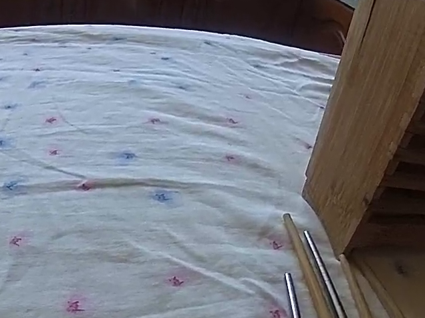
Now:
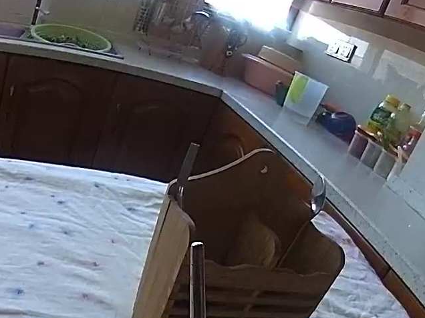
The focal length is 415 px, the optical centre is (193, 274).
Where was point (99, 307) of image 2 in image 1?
[254, 172]
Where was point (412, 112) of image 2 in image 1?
out of view
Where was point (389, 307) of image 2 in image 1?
out of view
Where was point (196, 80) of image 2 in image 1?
out of view
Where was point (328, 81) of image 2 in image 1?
out of view
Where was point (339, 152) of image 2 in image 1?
out of view
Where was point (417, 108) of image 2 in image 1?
out of view
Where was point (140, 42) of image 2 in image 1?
out of view
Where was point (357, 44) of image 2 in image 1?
out of view
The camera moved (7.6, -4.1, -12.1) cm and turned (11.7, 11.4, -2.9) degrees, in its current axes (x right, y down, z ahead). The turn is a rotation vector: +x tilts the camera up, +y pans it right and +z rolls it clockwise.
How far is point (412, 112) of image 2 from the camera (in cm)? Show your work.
In image 1: out of view, so can't triangulate
Depth by eye: about 116.7 cm
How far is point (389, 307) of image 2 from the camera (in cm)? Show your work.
In image 1: out of view, so can't triangulate
Depth by eye: about 58.1 cm
